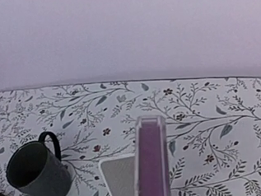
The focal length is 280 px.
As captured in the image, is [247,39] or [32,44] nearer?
[247,39]

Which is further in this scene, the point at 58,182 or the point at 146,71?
the point at 146,71

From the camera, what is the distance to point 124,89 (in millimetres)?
615

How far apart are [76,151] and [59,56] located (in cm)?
23.9

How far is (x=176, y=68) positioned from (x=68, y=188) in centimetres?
31.9

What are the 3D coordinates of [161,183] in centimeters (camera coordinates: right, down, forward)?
(0.9, 2.5, 8.1)

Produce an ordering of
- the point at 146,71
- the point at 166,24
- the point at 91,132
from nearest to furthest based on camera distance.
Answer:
the point at 166,24 → the point at 91,132 → the point at 146,71

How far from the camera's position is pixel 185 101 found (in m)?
0.529

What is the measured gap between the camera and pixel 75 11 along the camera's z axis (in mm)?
544

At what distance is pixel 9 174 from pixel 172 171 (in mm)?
276

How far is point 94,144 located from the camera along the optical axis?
0.533 m

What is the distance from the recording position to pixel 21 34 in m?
0.631

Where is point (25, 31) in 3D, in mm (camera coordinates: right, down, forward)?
(-244, -158, 618)

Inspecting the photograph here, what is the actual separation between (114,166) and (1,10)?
1.613 ft

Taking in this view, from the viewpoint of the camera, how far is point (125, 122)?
0.545 metres

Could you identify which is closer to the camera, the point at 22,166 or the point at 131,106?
the point at 22,166

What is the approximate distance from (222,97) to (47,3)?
0.396 m

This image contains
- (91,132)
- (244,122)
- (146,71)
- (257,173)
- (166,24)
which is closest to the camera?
(257,173)

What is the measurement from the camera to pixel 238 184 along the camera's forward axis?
1.237 ft

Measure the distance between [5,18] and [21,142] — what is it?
0.292m

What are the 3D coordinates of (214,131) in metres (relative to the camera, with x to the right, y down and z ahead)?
(0.142, 0.055, 0.459)

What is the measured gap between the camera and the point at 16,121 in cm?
68.8

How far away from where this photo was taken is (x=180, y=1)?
463 millimetres
